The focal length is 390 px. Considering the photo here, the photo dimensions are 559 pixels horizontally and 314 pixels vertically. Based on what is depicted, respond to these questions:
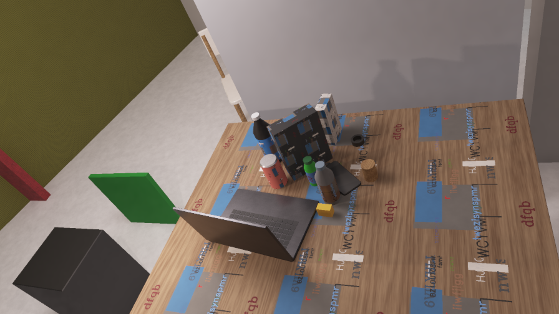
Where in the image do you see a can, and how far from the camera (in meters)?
[273,171], 1.355 meters

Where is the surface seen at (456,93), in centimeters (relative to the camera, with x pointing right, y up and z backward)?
(73.2, 26.4, -162.6)

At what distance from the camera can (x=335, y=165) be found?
4.587 feet

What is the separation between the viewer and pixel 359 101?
1.791 metres

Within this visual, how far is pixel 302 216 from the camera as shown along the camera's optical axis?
50.34 inches

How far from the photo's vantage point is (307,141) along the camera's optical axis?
4.417 feet

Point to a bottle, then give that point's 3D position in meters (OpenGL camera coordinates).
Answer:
(310, 169), at (0.103, -0.043, -1.315)

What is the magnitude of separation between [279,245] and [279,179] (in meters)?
0.332

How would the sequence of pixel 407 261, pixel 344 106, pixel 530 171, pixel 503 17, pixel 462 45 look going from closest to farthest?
pixel 407 261 < pixel 530 171 < pixel 503 17 < pixel 462 45 < pixel 344 106

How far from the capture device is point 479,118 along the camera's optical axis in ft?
4.409

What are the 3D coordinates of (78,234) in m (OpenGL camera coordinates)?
(-1.111, -0.430, -2.185)

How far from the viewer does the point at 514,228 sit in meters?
1.035

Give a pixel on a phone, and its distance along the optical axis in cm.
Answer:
(344,178), 134.1 cm

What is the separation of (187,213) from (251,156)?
18.99 inches

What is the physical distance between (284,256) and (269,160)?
0.344m

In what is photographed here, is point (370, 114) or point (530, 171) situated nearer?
point (530, 171)

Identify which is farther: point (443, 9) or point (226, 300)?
point (443, 9)

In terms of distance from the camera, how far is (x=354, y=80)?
5.626 ft

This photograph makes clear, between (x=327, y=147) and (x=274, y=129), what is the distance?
0.222 m

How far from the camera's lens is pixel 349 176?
1.341 m

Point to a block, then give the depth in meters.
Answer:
[325,210], 1.237 meters
